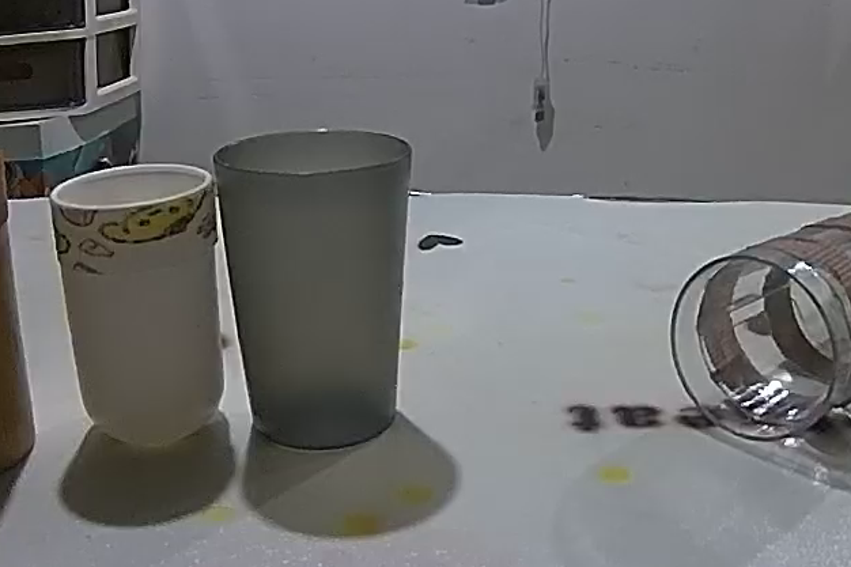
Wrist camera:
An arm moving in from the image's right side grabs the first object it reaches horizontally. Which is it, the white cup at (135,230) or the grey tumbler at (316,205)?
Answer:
the grey tumbler
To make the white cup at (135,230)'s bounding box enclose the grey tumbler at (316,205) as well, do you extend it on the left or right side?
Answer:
right
